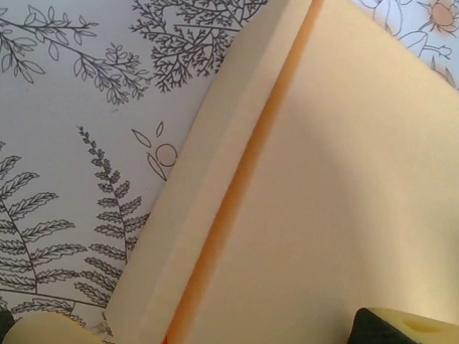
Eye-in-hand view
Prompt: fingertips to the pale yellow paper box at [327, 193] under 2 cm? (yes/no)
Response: no

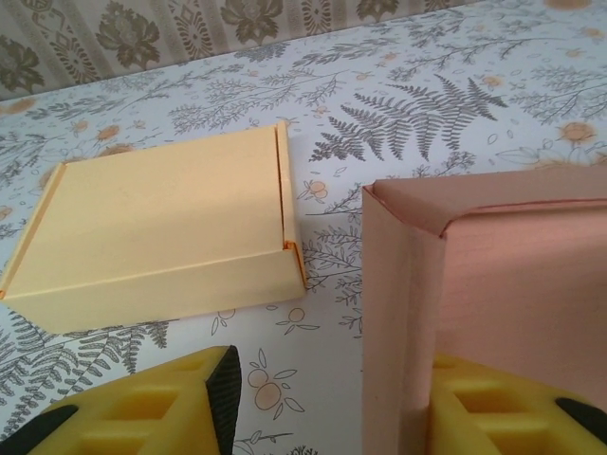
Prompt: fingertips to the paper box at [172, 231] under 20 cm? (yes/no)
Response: yes

